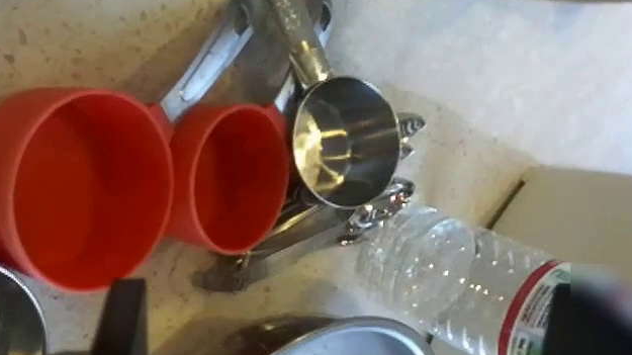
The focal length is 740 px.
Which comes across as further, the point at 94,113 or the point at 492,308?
the point at 492,308

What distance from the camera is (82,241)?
279mm

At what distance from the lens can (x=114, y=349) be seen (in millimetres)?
121

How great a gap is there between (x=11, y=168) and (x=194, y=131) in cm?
7.7

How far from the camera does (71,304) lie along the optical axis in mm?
306

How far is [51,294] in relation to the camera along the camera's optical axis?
0.297 metres

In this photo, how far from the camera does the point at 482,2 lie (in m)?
0.441

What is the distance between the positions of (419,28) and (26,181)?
23.0 centimetres

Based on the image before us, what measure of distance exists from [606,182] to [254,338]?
28.5 cm

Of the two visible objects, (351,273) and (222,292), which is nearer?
(222,292)

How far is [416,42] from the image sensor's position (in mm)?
412

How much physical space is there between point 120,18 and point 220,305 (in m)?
0.155

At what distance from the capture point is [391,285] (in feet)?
1.396

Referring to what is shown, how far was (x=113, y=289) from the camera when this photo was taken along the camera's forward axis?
0.143 m

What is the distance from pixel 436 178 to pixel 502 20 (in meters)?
0.098

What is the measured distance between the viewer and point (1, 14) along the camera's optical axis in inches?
9.81

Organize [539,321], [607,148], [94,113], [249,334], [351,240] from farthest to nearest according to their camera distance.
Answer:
[607,148]
[351,240]
[539,321]
[249,334]
[94,113]

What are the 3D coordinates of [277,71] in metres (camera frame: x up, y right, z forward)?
(0.049, -0.019, 0.346)

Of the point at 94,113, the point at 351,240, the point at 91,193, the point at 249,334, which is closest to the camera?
the point at 94,113

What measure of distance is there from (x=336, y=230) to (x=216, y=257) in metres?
0.071

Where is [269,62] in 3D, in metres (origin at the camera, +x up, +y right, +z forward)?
(0.052, -0.022, 0.342)

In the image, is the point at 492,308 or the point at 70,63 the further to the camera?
the point at 492,308

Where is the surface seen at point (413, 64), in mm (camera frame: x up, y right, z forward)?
(60, 50, 414)
